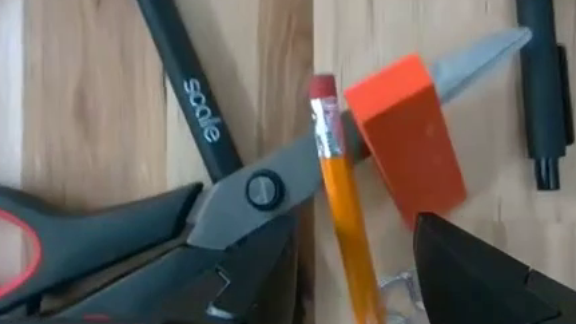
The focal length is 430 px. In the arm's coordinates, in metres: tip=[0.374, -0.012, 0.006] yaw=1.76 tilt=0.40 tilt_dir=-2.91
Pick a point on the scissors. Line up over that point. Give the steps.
Scissors: pixel (135, 216)
Where the gripper would land: (364, 236)
Error right in the image: about -0.062 m
Error up in the image: about 0.005 m
Image right, in the arm's axes = (cos(yaw), sin(yaw)) = (cos(1.76), sin(1.76)) = (-0.188, 0.982)
Image up, in the arm's axes = (-sin(yaw), cos(yaw)) = (-0.982, -0.188)
Move = error right * image right + error up * image up = -0.062 * (-0.188, 0.982) + 0.005 * (-0.982, -0.188) = (0.007, -0.062) m
Goal = tip + move = (0.374, -0.012) + (0.007, -0.062) = (0.381, -0.074) m
Length of the move = sqrt(0.007^2 + (-0.062)^2) = 0.062 m
Lined up to begin with (within 0.02 m)? 0.062 >= 0.02, so no
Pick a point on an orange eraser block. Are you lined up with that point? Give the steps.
Orange eraser block: pixel (406, 135)
Where the gripper would land: (364, 236)
Error right in the image: about 0.010 m
Error up in the image: about 0.025 m
Image right, in the arm's axes = (cos(yaw), sin(yaw)) = (cos(1.76), sin(1.76)) = (-0.188, 0.982)
Image up, in the arm's axes = (-sin(yaw), cos(yaw)) = (-0.982, -0.188)
Move = error right * image right + error up * image up = 0.010 * (-0.188, 0.982) + 0.025 * (-0.982, -0.188) = (-0.026, 0.005) m
Goal = tip + move = (0.374, -0.012) + (-0.026, 0.005) = (0.348, -0.007) m
Length of the move = sqrt((-0.026)^2 + 0.005^2) = 0.026 m
Lined up (within 0.02 m)? 0.026 >= 0.02, so no
